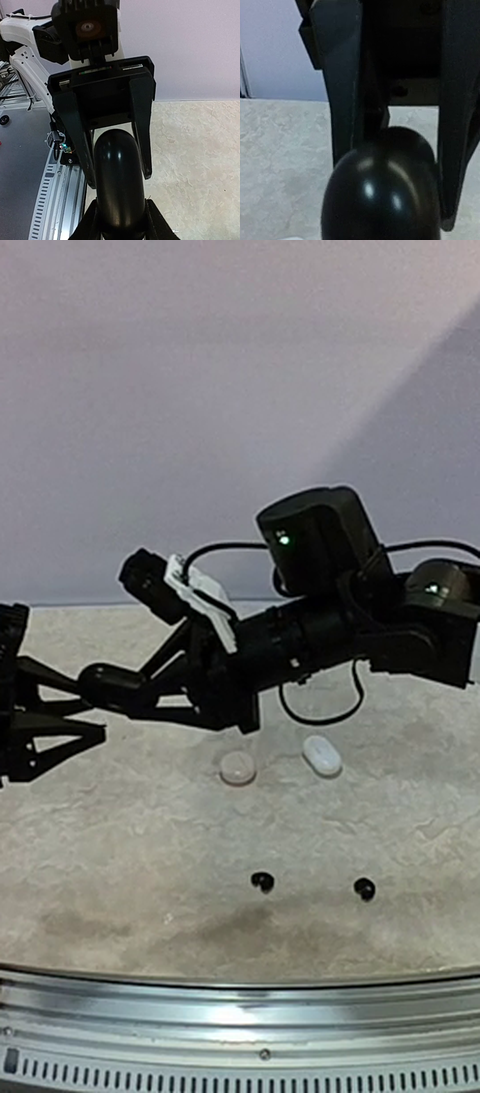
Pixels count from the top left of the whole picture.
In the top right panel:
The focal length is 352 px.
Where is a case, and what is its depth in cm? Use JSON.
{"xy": [380, 221], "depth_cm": 6.0}
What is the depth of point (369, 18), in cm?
13.0
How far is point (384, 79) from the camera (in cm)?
15.9
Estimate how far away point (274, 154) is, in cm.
67.9
